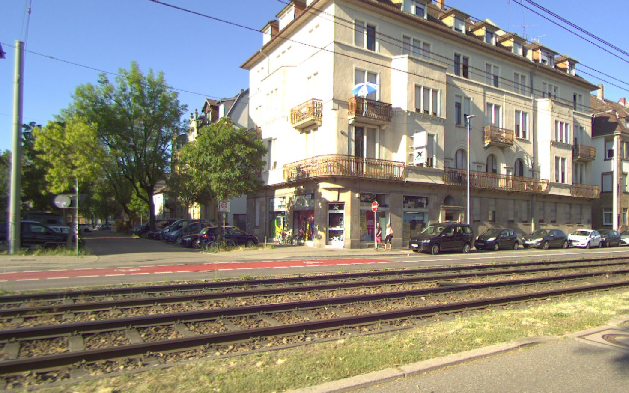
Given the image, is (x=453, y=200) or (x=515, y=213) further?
(x=515, y=213)

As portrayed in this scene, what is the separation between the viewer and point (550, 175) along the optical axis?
3788 centimetres

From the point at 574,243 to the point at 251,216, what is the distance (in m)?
26.8

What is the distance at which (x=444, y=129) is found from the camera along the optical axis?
3208 centimetres

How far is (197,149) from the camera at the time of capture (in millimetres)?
25243

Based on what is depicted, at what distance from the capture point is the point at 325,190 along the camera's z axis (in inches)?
1086

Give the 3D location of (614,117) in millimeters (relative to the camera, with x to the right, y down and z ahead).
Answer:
(34421, -8762, 47412)

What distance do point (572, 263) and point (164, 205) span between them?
214 feet

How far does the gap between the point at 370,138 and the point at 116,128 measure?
82.4 feet

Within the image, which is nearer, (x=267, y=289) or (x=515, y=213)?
(x=267, y=289)

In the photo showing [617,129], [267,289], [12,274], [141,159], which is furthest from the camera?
[617,129]

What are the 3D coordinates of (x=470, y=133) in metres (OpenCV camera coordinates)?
(12.54, -4.85, 33.58)

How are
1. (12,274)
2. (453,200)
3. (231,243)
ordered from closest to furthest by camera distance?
(12,274)
(231,243)
(453,200)

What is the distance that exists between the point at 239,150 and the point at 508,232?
19387 millimetres

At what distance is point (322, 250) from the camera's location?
23.7 m

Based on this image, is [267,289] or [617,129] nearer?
[267,289]

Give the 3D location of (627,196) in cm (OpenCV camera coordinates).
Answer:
(3645, -6, 4759)

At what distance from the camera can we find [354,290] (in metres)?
9.59

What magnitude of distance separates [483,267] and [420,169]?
618 inches

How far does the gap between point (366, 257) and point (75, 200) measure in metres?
13.8

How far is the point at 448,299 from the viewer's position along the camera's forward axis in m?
8.68

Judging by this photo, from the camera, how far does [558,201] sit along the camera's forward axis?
40.0 metres

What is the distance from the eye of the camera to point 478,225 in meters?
33.8
